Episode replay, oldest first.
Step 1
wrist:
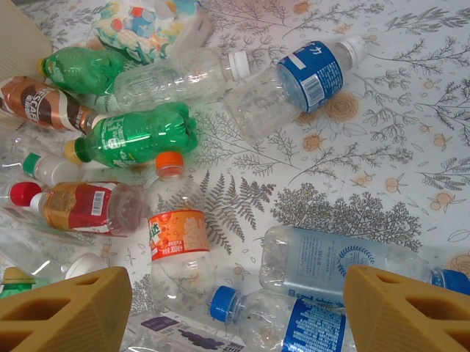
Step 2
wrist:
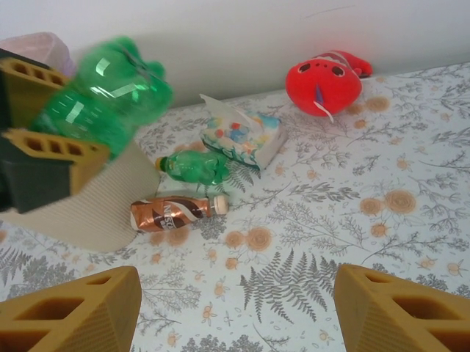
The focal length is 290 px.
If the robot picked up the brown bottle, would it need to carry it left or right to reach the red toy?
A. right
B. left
A. right
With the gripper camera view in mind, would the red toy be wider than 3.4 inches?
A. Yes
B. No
A. Yes
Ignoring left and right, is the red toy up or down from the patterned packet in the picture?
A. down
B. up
B. up
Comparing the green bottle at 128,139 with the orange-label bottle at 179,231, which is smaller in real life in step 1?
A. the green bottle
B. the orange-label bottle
B. the orange-label bottle
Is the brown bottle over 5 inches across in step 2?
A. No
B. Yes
A. No
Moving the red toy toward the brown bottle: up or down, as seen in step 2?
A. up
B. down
B. down
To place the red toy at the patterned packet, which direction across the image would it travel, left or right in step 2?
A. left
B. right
A. left
